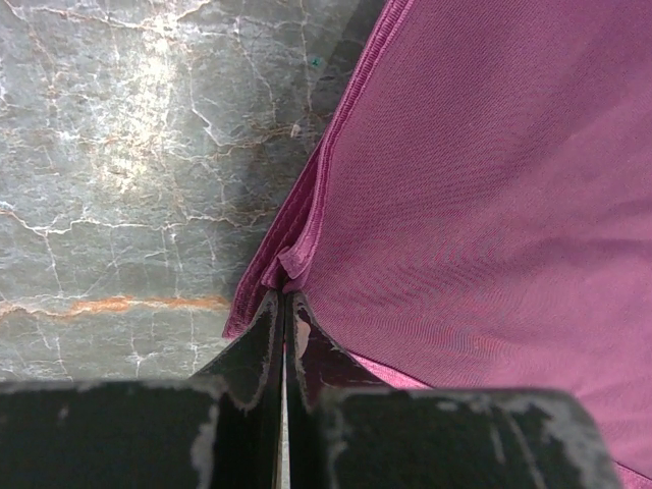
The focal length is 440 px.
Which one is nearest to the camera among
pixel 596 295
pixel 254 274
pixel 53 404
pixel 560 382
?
pixel 53 404

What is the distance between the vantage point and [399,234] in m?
0.144

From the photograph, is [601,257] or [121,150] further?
[601,257]

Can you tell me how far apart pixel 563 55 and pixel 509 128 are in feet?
0.074

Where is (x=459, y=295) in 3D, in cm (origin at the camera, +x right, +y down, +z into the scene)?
(4.7, 1.8, 15.9)

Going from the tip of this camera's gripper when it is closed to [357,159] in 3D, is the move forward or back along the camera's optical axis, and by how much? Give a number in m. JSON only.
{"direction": "back", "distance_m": 0.018}

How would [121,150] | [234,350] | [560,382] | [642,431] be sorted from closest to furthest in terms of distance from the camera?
[234,350] → [121,150] → [560,382] → [642,431]

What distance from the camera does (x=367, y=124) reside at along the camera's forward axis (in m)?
0.126

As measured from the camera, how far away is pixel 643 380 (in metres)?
0.198

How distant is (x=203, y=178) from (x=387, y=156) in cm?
5.4

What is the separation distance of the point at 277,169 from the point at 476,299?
3.35 inches

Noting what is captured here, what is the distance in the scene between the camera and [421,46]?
118mm

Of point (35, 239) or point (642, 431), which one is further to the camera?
point (642, 431)

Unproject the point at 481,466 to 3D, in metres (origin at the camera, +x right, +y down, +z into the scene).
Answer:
(0.011, 0.015, 0.031)

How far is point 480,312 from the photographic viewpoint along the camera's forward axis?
0.539 ft

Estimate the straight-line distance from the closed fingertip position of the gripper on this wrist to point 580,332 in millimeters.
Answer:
116

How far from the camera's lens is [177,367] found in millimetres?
159

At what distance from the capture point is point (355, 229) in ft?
0.462

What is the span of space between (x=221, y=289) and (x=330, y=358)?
68 millimetres

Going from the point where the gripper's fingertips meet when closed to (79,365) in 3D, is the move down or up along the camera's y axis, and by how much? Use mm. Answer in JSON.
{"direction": "down", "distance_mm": 25}

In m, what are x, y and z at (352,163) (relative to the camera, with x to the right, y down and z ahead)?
(0.008, -0.024, 0.131)

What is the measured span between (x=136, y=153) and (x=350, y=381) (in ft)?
0.286

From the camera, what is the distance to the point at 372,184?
0.135 metres

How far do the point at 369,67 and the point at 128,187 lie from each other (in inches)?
2.97

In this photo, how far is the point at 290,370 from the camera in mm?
85

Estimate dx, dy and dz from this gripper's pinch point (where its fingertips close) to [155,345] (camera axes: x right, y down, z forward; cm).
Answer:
(-4.7, 1.7, 0.4)

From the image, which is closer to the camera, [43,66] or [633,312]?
[43,66]
